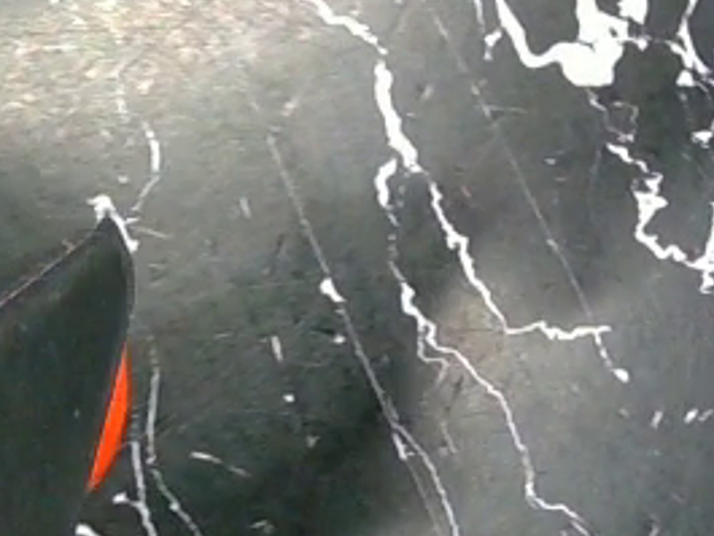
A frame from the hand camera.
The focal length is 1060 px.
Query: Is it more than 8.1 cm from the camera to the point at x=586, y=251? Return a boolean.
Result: true
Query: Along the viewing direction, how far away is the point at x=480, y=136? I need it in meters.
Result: 0.183 m
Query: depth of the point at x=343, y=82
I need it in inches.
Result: 6.9 in
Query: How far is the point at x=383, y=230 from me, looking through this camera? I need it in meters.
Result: 0.179 m
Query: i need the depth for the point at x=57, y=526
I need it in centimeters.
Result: 13.1 cm
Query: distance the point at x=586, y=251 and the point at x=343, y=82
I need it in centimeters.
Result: 5.5 cm
